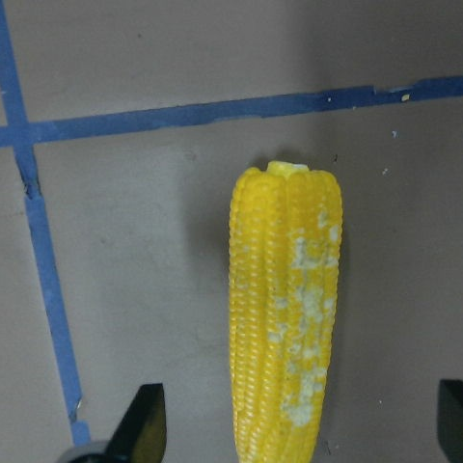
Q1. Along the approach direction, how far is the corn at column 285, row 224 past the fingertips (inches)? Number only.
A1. 1.4

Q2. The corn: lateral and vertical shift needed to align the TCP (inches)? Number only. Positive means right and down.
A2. [-0.1, -2.3]

